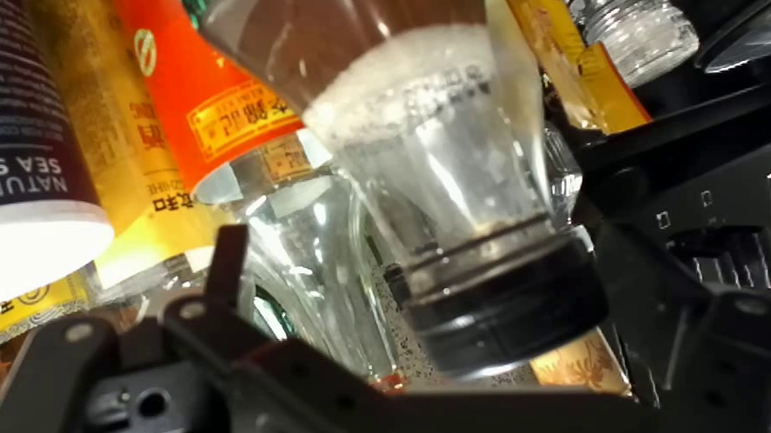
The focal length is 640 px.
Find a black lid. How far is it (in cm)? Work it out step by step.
Position in the image: (488, 326)
Opposite edges: (425, 349), (597, 277)
Size in pixels = √((597 - 425)² + (349 - 277)²) = 186 px
True size ≈ 3.8 cm
Depth = focal length · true size / size in pixels = 640 · 3.8 / 186 = 13.1 cm
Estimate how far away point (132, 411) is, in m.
0.112
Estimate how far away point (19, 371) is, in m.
0.097
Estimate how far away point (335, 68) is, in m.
0.146
